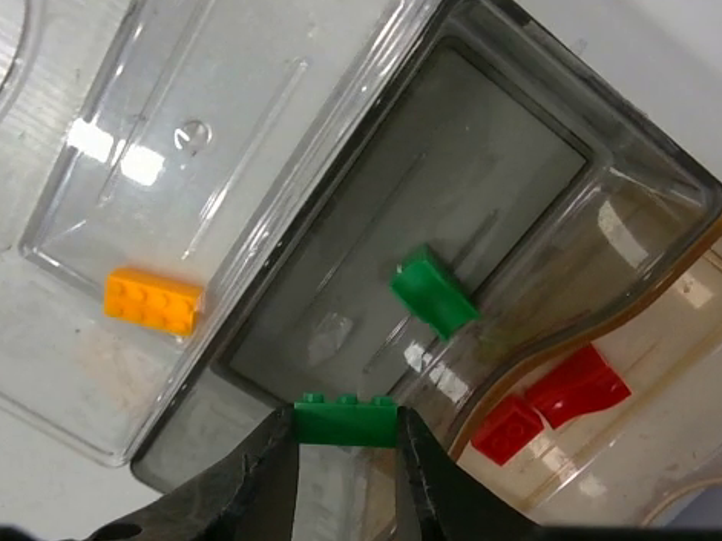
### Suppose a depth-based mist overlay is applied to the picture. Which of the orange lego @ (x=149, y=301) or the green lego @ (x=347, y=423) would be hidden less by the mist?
the green lego

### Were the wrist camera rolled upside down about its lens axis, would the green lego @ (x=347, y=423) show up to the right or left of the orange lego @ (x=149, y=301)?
left

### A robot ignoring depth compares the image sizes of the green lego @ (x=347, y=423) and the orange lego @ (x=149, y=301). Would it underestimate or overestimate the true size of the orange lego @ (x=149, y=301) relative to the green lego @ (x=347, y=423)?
underestimate

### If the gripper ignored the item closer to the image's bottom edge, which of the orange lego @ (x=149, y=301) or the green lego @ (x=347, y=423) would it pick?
the orange lego

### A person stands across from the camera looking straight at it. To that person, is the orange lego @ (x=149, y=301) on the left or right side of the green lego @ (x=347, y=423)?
right

